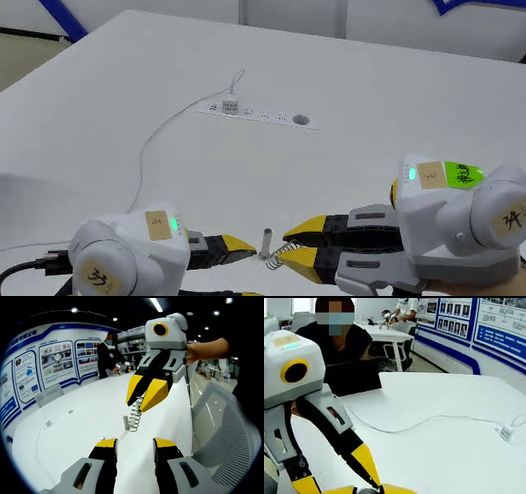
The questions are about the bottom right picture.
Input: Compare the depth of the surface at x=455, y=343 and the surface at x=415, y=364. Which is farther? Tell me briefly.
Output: The surface at x=415, y=364, I'd say.
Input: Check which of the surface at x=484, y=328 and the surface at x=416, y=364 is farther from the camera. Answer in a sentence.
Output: The farther one is the surface at x=416, y=364.
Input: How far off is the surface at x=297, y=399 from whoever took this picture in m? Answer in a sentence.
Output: It's roughly 0.18 m from the lens.
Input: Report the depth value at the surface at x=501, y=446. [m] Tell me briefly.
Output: About 0.43 m.
